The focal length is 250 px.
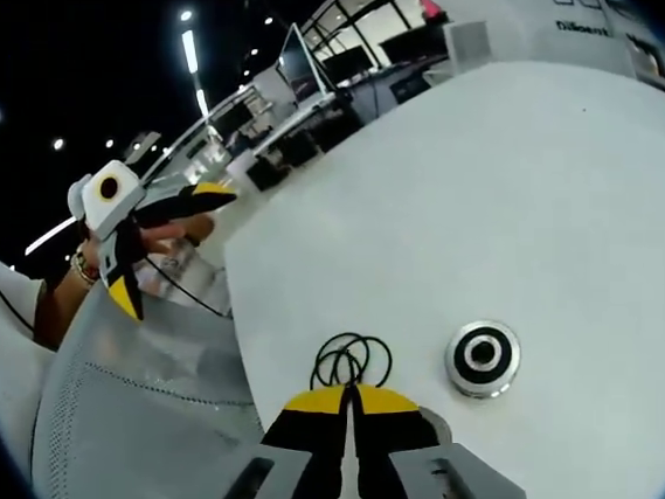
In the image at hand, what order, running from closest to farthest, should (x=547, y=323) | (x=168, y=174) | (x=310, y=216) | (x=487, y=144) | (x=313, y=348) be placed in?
(x=547, y=323)
(x=313, y=348)
(x=487, y=144)
(x=310, y=216)
(x=168, y=174)

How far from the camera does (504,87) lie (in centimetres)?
37.3

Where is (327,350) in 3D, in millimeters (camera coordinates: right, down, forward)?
(-4, 77, 178)

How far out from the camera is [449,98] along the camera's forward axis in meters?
0.454

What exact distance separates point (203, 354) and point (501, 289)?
29.6 centimetres

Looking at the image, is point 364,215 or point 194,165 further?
point 194,165

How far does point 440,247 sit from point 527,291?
82mm

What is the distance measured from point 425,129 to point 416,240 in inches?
11.06

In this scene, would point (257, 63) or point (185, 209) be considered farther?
point (257, 63)

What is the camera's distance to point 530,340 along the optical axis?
100mm

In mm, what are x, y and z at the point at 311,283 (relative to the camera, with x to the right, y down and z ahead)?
(-21, 34, 246)

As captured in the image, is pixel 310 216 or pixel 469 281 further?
pixel 310 216

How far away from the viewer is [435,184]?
0.818 ft

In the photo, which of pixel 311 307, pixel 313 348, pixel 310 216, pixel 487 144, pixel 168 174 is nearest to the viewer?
pixel 313 348

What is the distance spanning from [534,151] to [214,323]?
1.439 ft

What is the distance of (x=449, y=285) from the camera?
0.521 ft

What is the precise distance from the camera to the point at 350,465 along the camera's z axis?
10.5cm

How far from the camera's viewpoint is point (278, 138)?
0.572 m

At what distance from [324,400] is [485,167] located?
0.873ft

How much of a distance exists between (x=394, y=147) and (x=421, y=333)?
0.326 m

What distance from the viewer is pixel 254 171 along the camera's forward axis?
3423 millimetres

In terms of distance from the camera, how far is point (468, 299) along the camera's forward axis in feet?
0.469

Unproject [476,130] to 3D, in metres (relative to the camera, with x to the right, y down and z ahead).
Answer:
(0.208, -0.181, 0.290)
